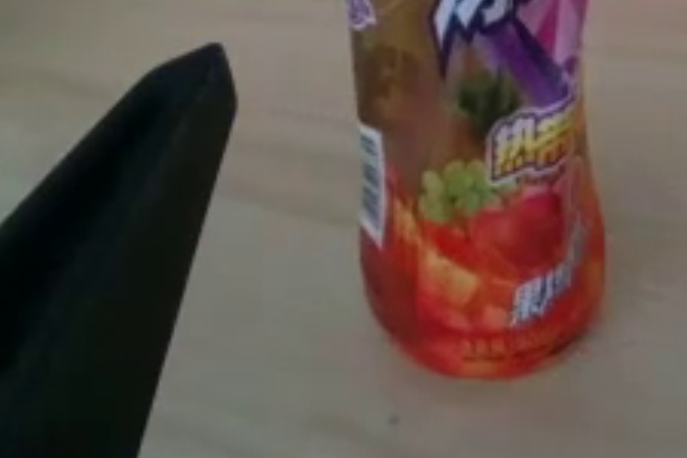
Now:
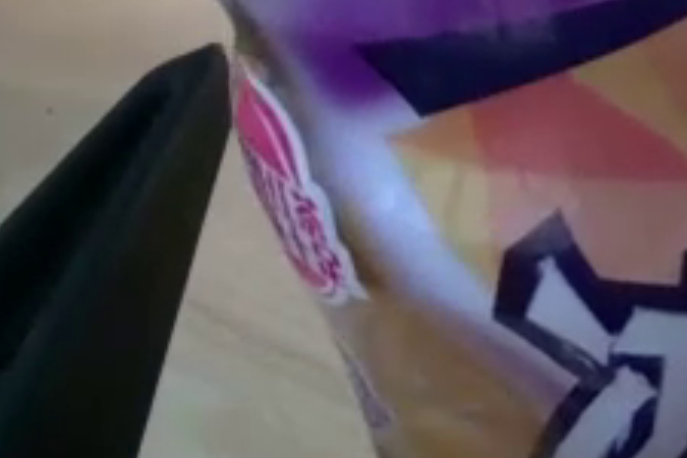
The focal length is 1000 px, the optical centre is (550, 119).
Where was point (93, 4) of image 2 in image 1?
out of view
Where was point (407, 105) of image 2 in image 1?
out of view
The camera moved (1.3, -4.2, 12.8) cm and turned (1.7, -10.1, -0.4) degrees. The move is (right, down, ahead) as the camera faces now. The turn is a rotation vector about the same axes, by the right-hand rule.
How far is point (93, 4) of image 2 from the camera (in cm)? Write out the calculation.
Same point in image 1: out of view, so can't triangulate
Depth ~ 47.1 cm
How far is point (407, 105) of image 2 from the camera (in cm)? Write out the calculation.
Same point in image 1: out of view, so can't triangulate
Depth ~ 5.7 cm
